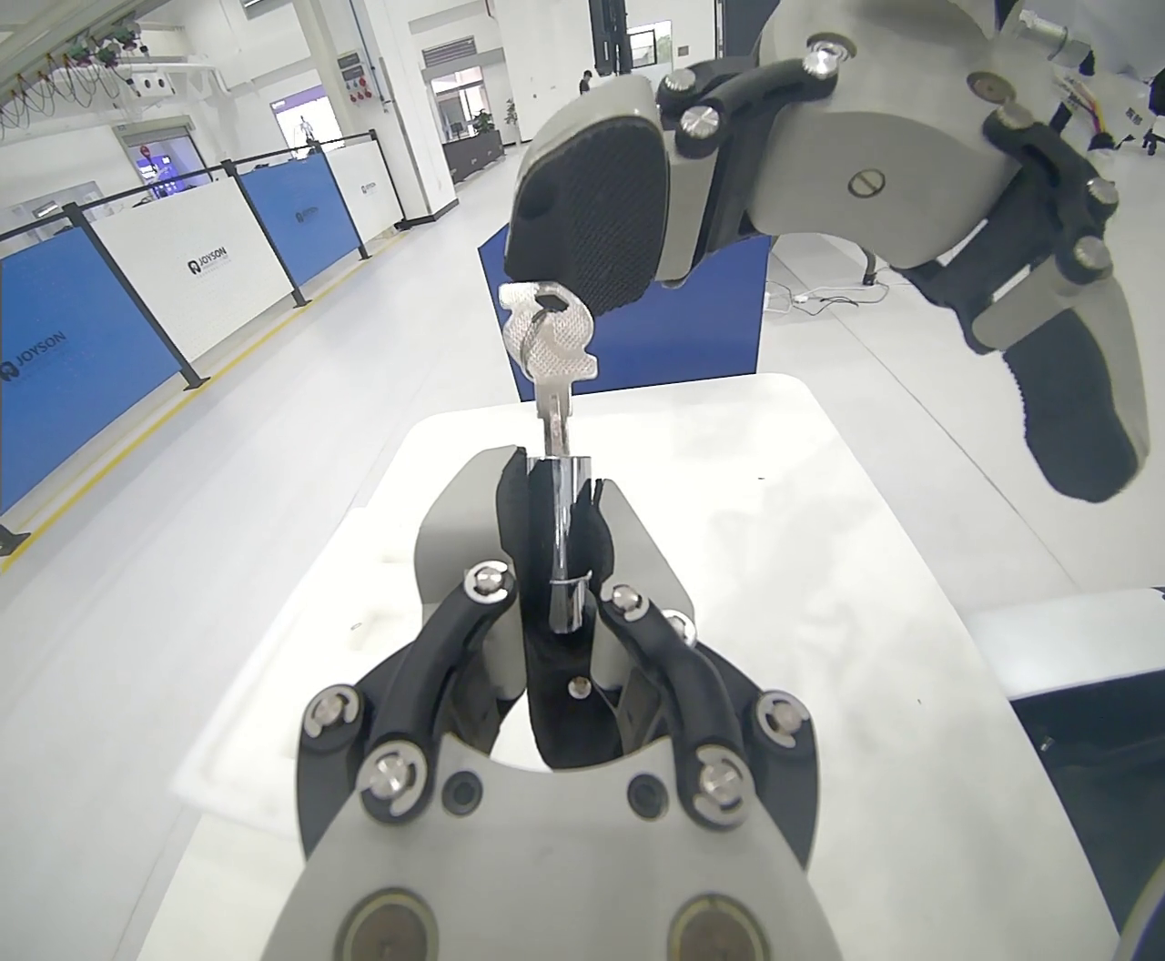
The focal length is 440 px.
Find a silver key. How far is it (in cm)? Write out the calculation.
Position in the image: (548, 331)
Endpoints: (543, 282), (560, 456)
Span in the image = √((560 − 543)² + (456 − 282)²) = 175 px
Real span ≈ 4.5 cm
Distance = focal length × real span / span in the image = 440 × 4.5 / 175 = 11.3 cm
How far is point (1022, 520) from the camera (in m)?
1.030
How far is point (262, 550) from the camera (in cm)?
147.3
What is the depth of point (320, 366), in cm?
265.2
